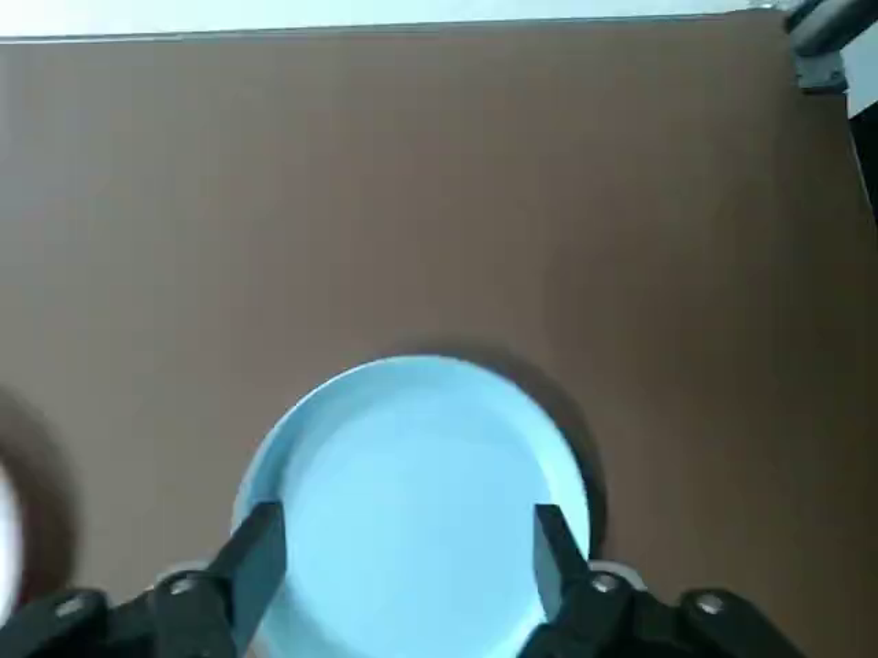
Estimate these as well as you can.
The depth of the light blue plate at (425, 494) is twelve inches.
